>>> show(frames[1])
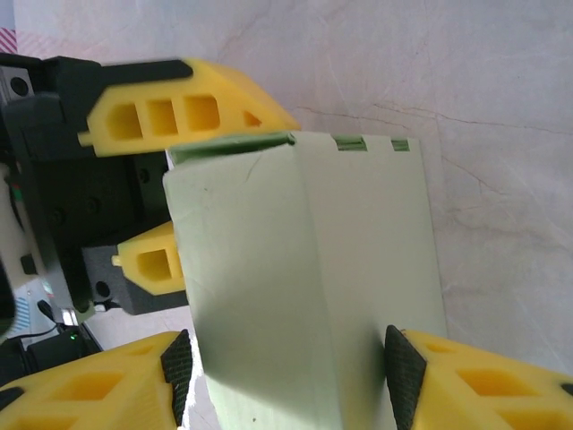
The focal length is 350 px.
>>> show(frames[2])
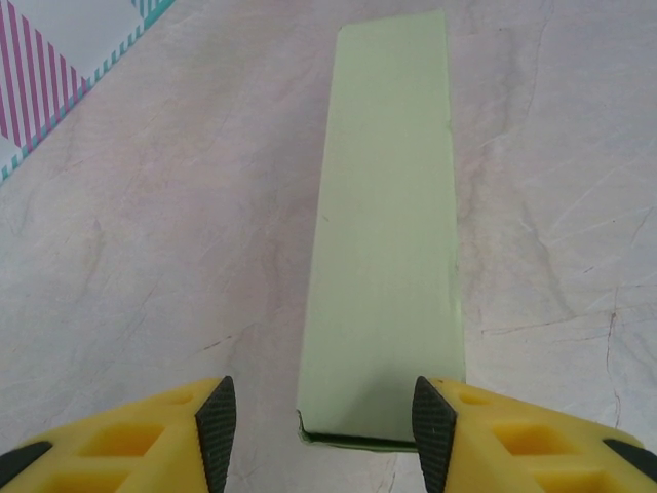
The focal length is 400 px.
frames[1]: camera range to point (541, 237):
5.1 inches
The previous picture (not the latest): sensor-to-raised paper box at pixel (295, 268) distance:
3.1 inches
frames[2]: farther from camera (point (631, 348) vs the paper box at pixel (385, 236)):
point (631, 348)
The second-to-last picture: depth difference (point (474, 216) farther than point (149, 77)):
1.5 inches
